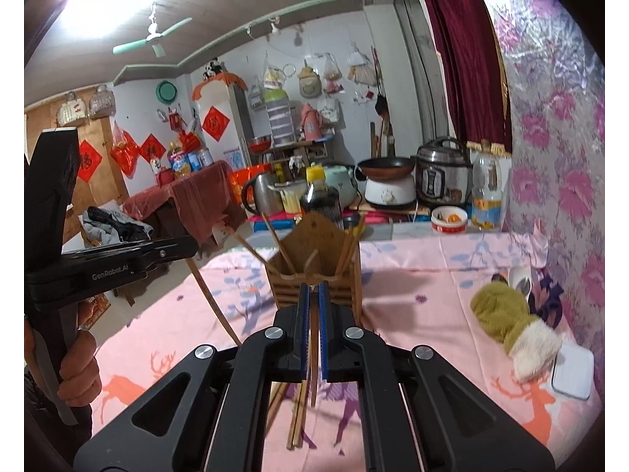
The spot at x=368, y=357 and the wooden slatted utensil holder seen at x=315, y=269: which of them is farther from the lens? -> wooden slatted utensil holder seen at x=315, y=269
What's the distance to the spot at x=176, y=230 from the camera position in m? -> 2.29
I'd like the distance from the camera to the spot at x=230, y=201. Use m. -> 2.16
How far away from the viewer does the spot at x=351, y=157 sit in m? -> 2.37
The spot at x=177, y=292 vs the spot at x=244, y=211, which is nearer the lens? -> spot at x=177, y=292
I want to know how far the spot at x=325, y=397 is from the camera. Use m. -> 0.24
